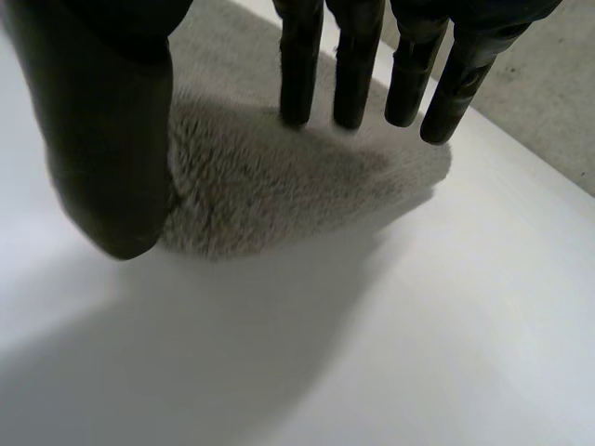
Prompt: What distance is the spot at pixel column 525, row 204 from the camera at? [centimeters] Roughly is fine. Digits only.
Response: 44

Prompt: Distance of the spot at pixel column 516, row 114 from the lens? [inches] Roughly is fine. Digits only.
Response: 23

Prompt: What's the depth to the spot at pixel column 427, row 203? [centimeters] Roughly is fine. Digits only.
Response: 35

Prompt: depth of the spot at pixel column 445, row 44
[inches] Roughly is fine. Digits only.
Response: 25

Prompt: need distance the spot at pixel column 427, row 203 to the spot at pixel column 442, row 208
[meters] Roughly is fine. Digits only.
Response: 0.02

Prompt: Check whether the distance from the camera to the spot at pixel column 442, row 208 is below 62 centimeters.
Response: yes

